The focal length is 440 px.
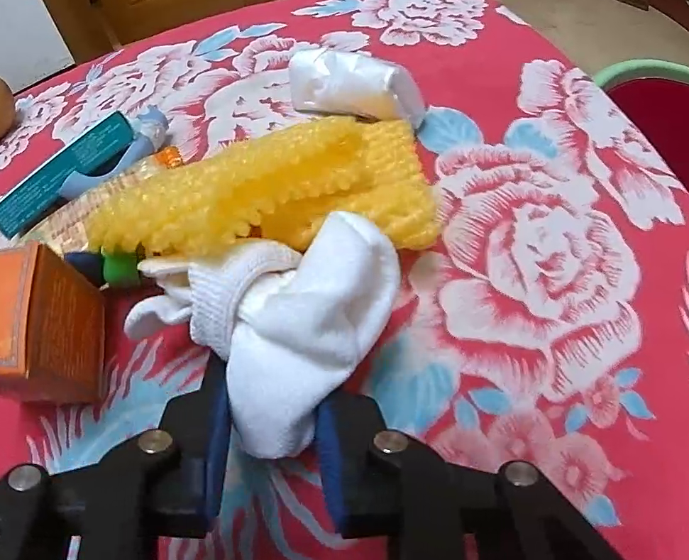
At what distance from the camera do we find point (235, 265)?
0.332 ft

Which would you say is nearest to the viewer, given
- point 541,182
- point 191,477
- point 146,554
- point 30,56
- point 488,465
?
point 146,554

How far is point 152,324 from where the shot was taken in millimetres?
126

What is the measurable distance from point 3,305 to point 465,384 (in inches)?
5.58

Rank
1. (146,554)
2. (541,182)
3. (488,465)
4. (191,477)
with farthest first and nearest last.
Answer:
(541,182) > (488,465) > (191,477) > (146,554)

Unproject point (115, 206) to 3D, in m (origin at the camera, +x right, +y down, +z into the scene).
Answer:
(-0.076, -0.024, 0.129)

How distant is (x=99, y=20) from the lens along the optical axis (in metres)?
1.495

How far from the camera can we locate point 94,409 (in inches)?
5.30

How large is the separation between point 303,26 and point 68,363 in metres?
0.287

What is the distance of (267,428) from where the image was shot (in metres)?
0.099

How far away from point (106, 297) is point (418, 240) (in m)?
0.126

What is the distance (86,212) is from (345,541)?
16.5 centimetres

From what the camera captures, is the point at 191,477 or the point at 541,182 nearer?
the point at 191,477

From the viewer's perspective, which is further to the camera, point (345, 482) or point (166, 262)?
point (166, 262)

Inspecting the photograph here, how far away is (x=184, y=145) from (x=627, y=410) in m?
0.238

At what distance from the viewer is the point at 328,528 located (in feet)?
0.359

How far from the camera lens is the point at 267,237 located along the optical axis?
0.391 feet

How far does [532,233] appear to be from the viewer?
158mm

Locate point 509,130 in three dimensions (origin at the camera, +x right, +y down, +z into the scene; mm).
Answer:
(83, -70, 193)

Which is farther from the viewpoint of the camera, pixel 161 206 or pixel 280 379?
pixel 161 206

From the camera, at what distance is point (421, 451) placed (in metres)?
0.078

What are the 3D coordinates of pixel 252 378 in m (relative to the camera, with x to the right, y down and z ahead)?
(-0.021, 0.023, 0.097)

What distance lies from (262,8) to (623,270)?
34.5 centimetres
